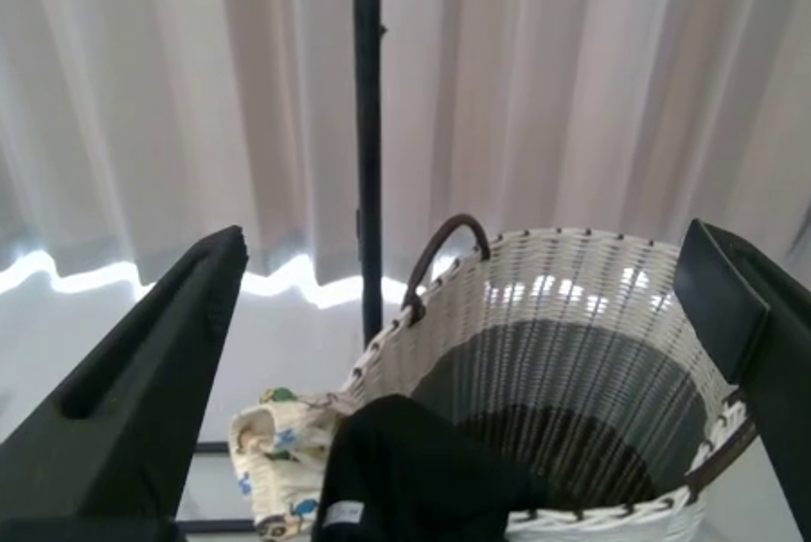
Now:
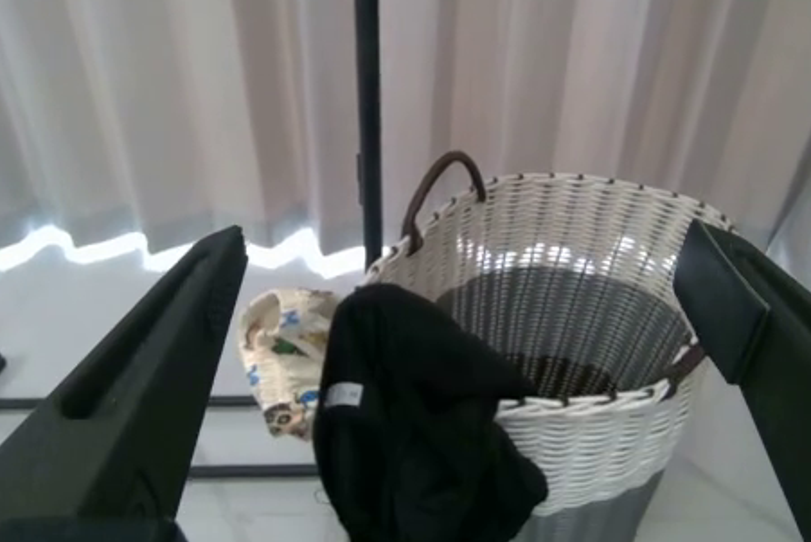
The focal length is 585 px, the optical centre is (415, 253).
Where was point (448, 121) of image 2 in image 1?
[450, 145]
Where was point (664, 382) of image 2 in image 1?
[684, 490]
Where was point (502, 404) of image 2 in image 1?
[512, 517]
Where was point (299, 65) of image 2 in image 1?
[295, 94]
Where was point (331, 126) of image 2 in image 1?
[328, 156]
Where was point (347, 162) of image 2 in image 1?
[345, 192]
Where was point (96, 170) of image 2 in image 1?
[85, 196]
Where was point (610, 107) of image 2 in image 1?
[616, 138]
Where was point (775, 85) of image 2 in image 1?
[786, 119]
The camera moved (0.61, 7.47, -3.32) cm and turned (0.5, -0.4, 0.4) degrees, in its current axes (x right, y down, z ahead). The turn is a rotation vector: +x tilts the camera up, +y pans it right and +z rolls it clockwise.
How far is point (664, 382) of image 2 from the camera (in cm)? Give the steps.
In image 1: (684, 490)
Lens distortion: small
With the camera's turn undone = (684, 490) rotated by (-0.5, 0.4, -0.4) degrees = (692, 495)
Parallax in y = 495 - 382 = 113 px
Pixels from centre = 495 - 253 = 242 px
Depth = (focal length * move down - pixels from centre * move ahead) / parallax = (585 * 7.47 - 242 * (-3.32)) / 113 = (4369.95 - (-803.44)) / 113 = 5173.39 / 113 = 45.8 cm
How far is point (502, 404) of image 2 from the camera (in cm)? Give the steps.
In image 1: (512, 517)
Lens distortion: small
With the camera's turn undone = (512, 517) rotated by (-0.5, 0.4, -0.4) degrees = (518, 523)
Parallax in y = 523 - 404 = 119 px
Pixels from centre = 523 - 253 = 270 px
Depth = (focal length * move down - pixels from centre * move ahead) / parallax = (585 * 7.47 - 270 * (-3.32)) / 119 = (4369.95 - (-896.4)) / 119 = 5266.35 / 119 = 44.3 cm
